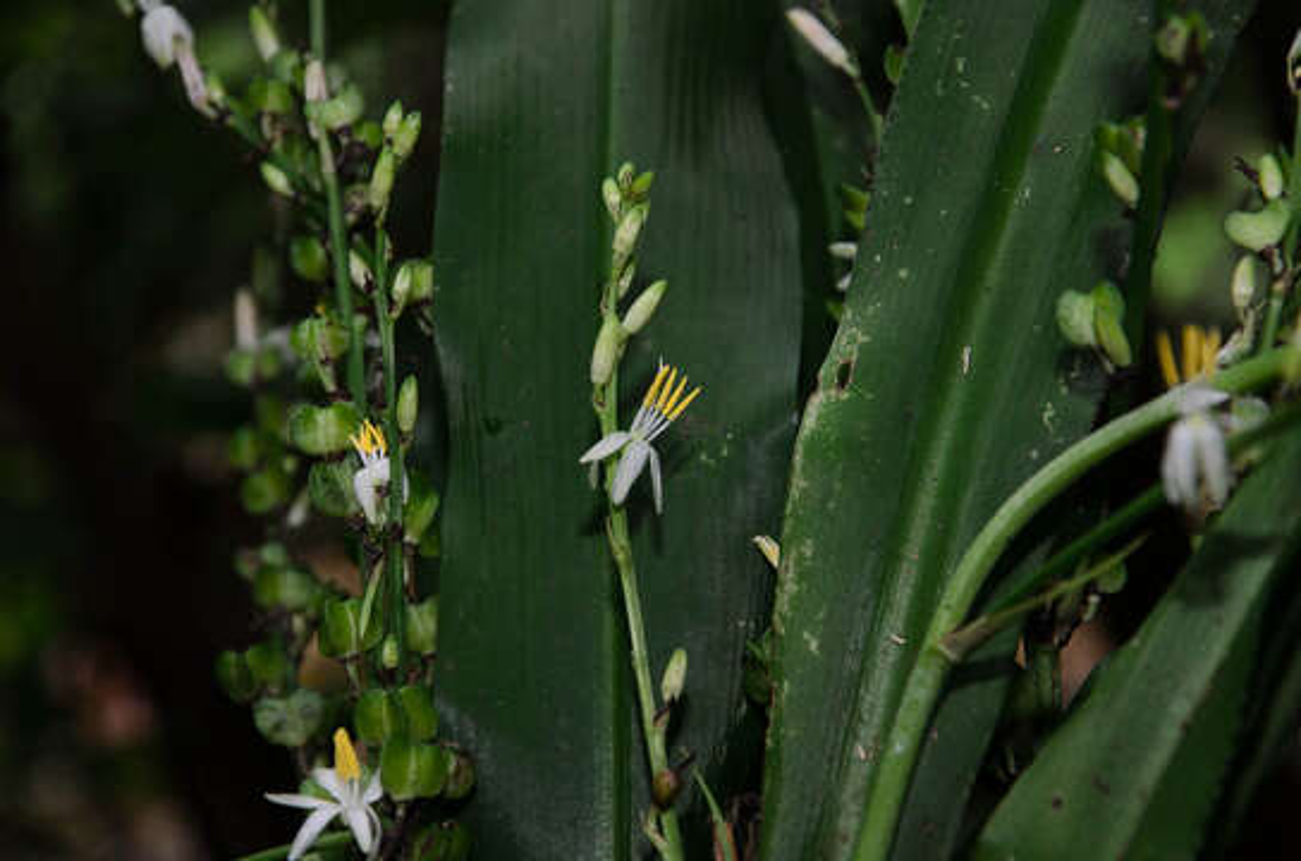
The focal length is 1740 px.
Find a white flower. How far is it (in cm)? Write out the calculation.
Position in the image: (644, 436)
Edges: (611, 501), (675, 369)
Apparent size = √((675 − 611)² + (501 − 369)²) = 147 px
Physical size ≈ 1.7 cm
Depth = focal length × physical size / apparent size = 1740 × 1.7 / 147 = 20.1 cm
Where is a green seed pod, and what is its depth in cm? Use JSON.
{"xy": [1110, 324], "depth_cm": 18.7}
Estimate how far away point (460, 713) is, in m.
0.212
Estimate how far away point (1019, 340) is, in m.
0.204
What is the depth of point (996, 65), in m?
0.213
